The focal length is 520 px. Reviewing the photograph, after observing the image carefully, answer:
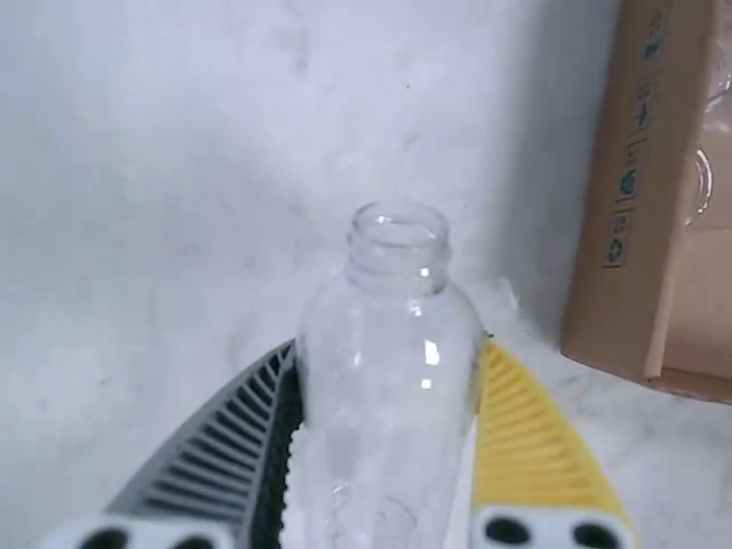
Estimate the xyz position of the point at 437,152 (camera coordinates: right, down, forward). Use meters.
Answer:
(0.026, -0.046, 0.191)

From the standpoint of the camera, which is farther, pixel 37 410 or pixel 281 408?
pixel 37 410

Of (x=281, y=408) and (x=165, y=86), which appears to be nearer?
(x=281, y=408)

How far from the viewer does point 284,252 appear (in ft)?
0.61

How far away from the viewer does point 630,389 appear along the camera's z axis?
190mm

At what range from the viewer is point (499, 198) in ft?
0.63

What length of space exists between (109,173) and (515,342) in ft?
0.52

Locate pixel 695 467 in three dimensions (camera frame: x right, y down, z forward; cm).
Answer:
(12.1, 7.0, 19.0)

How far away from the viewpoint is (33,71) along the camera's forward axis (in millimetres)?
185

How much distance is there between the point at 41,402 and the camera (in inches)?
7.06

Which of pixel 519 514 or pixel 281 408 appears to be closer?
pixel 519 514

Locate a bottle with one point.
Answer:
(389,297)

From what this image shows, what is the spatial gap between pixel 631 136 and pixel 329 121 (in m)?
0.10

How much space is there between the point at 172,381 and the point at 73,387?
33 mm

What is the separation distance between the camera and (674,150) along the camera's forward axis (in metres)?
0.14

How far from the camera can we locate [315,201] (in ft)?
0.62

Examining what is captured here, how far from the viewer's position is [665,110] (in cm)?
15.1
